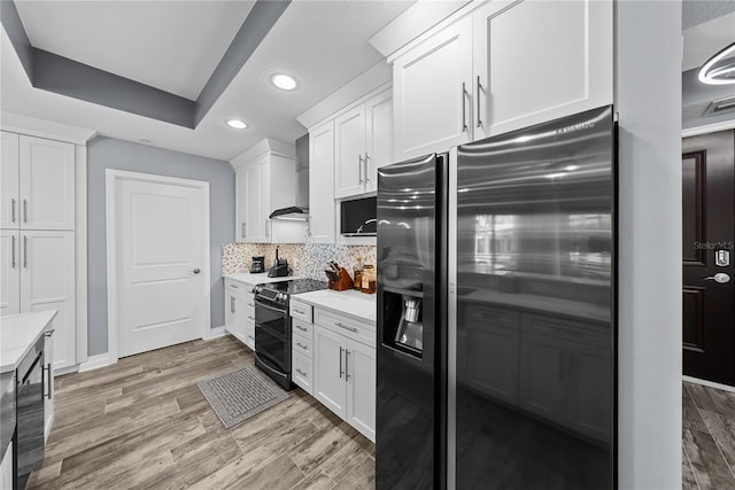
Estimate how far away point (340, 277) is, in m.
2.602
